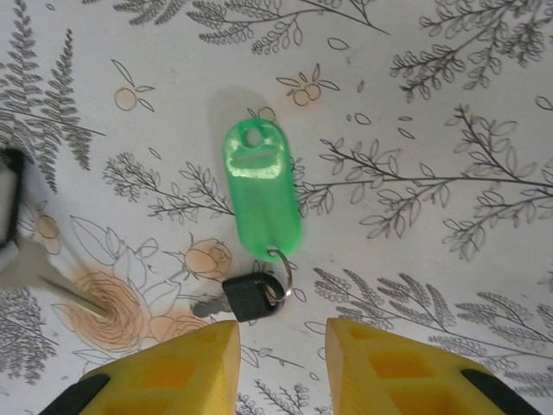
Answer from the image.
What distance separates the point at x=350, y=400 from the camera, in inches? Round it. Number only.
3

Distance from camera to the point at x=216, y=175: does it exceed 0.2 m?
No.

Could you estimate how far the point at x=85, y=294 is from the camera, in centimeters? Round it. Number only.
14

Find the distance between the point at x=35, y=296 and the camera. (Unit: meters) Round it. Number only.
0.15

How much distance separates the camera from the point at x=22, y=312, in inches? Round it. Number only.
6

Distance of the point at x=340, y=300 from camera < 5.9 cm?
No.

